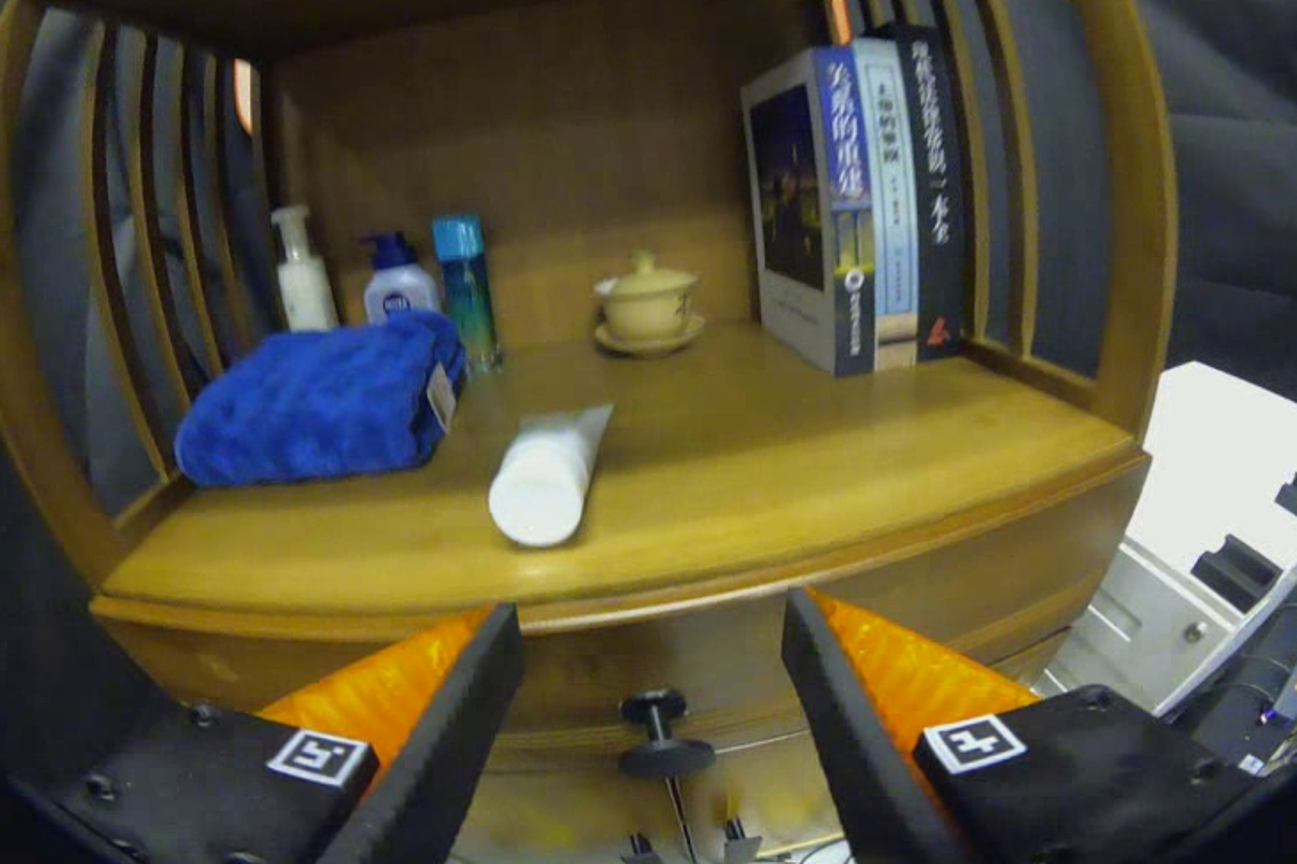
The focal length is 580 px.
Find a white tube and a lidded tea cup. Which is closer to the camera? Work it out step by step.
White tube: pixel (549, 478), depth ≈ 23.2 cm
Lidded tea cup: pixel (648, 306), depth ≈ 46.4 cm
Compare the depths: 23.2 < 46.4
Answer: white tube
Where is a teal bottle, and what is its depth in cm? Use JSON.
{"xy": [465, 286], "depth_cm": 48.2}
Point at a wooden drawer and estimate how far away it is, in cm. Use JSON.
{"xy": [628, 675], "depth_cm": 21.7}
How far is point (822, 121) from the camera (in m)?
0.331
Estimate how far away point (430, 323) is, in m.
0.425
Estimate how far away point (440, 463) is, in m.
0.332
